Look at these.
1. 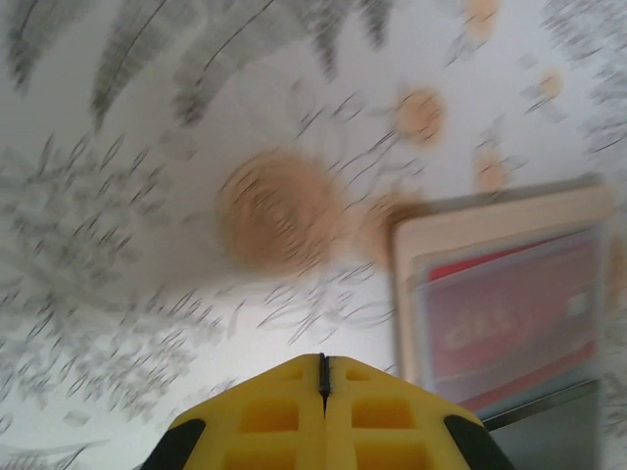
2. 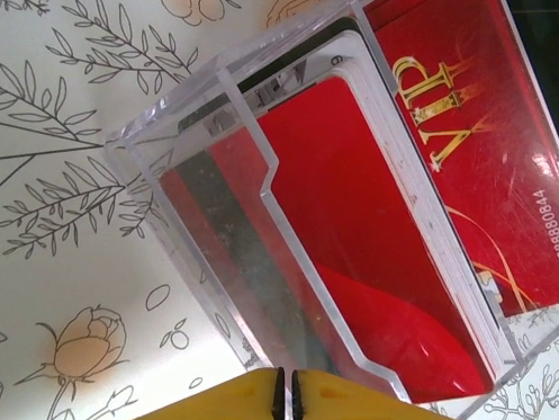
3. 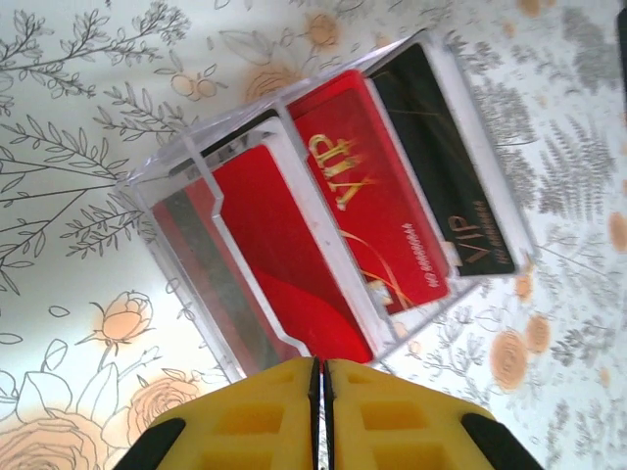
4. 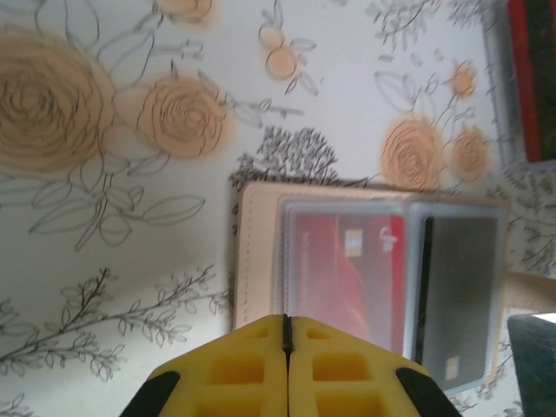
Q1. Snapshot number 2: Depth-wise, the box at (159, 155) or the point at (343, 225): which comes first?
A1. The point at (343, 225)

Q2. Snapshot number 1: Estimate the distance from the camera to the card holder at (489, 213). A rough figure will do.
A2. 6 inches

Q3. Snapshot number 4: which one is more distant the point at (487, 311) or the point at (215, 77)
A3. The point at (487, 311)

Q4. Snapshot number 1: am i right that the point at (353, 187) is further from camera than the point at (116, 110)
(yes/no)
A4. Yes

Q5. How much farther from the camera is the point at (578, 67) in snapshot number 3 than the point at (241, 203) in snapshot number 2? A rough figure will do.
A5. 10 inches

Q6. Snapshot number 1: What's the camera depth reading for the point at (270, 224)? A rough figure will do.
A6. 5 inches

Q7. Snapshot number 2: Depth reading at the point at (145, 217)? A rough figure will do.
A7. 5 inches

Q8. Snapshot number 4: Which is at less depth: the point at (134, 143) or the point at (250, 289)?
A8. The point at (134, 143)

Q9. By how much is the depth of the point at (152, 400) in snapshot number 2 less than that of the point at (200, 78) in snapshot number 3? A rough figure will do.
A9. 2 inches

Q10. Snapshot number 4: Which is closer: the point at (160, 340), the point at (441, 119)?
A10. The point at (160, 340)

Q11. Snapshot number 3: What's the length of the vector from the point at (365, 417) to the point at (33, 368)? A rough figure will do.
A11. 5 inches

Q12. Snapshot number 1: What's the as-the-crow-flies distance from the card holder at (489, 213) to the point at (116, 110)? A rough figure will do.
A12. 5 inches

